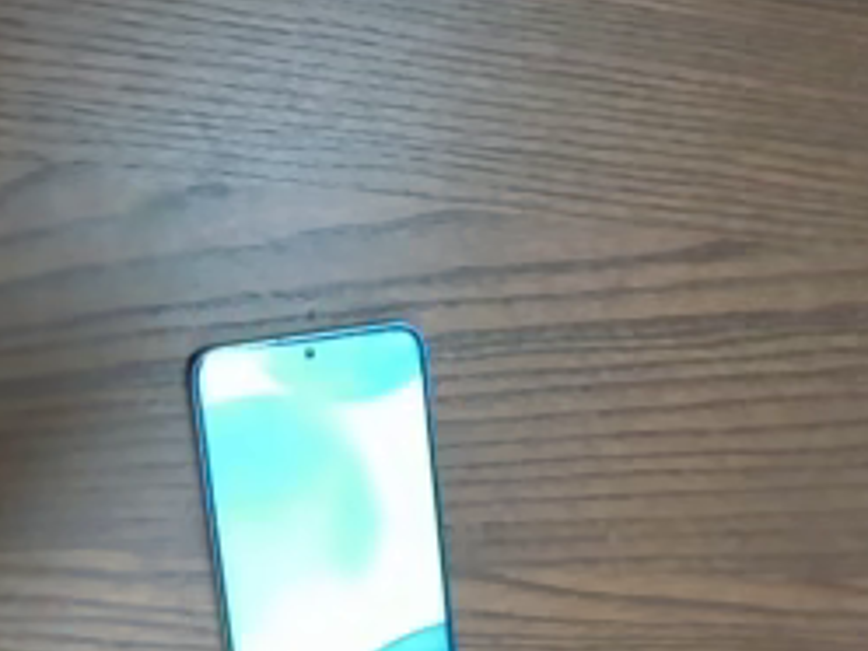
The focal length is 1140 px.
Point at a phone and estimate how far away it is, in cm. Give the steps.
Position in the image: (309, 400)
Endpoints: (219, 585), (441, 557)
Size in pixels = sqrt((441 - 219)^2 + (585 - 557)^2) = 224 px
Actual size ≈ 7.4 cm
Depth = focal length * actual size / size in pixels = 1140 * 7.4 / 224 = 37.7 cm
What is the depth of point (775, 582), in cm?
41.7
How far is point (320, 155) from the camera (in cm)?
36.1
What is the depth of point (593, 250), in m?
0.39
